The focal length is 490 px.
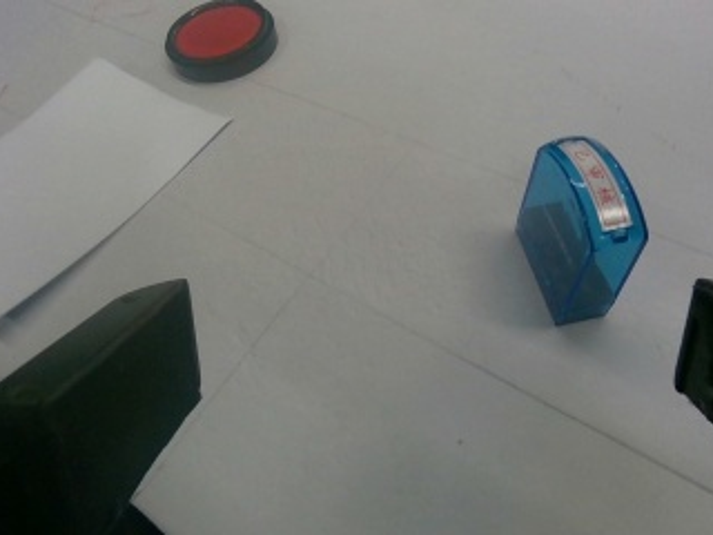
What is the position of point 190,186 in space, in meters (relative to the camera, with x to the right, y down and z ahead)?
(-0.085, -0.042, 0.257)

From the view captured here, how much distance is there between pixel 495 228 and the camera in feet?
0.703

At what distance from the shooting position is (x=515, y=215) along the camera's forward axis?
0.711 feet

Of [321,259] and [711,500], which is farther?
[321,259]

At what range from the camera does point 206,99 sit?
0.964ft

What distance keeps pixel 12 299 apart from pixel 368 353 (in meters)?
0.166

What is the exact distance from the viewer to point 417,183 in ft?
0.770

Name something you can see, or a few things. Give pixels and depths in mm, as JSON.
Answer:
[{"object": "stamp", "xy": [582, 230], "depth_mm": 147}, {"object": "black case", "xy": [221, 39], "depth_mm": 302}]

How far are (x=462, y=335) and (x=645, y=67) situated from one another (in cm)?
19.2

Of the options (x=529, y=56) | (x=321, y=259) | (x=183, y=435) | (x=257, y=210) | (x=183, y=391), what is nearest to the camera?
(x=183, y=391)

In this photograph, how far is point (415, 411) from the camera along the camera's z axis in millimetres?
178

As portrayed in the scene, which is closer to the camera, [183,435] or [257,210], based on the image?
[183,435]

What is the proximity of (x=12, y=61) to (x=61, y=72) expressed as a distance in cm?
4.5

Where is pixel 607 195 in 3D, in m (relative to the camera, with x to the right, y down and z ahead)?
(0.079, -0.023, 0.147)

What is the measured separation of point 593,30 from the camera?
27.7 cm

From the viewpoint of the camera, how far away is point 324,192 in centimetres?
24.1

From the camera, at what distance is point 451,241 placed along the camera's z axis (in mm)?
214

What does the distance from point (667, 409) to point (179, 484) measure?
177 mm
